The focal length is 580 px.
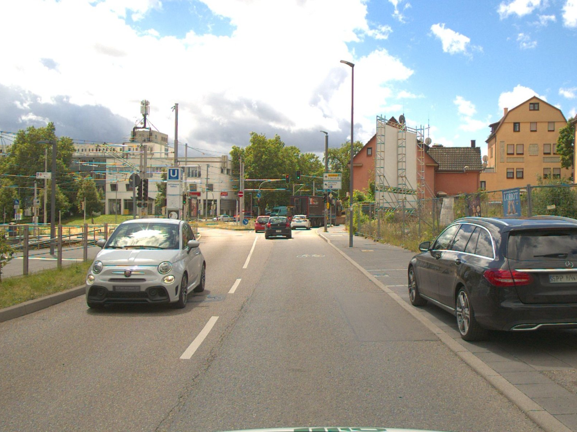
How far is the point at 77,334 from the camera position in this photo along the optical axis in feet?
25.8

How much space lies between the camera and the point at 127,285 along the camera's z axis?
979 cm

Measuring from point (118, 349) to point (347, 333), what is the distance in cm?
290

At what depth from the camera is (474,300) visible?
22.2ft

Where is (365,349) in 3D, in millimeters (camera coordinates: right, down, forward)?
(898, 1494, 6795)

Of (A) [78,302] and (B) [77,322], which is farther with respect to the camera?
(A) [78,302]

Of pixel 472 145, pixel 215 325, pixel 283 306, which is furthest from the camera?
pixel 472 145

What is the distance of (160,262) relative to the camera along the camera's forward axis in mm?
10001

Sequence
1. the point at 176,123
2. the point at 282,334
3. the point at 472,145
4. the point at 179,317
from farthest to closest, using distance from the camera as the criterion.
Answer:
the point at 472,145 → the point at 176,123 → the point at 179,317 → the point at 282,334

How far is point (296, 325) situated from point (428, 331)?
1.89 meters

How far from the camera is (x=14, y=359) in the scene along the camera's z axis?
20.9 ft

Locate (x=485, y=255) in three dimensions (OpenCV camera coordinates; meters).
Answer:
(2.34, 0.44, 6.84)

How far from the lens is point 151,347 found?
23.0 ft

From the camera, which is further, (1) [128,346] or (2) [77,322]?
(2) [77,322]

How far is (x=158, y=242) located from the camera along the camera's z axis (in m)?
12.7

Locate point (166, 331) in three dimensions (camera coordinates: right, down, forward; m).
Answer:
(-1.67, 1.51, 8.05)

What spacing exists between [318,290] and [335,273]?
3.85 meters

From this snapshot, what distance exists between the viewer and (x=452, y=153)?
67592mm

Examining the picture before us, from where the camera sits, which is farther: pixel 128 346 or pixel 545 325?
pixel 128 346

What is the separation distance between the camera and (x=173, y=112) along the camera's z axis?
48087mm

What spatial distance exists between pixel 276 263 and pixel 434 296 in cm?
1156

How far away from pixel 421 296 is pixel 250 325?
9.74 feet

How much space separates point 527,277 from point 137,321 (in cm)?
567
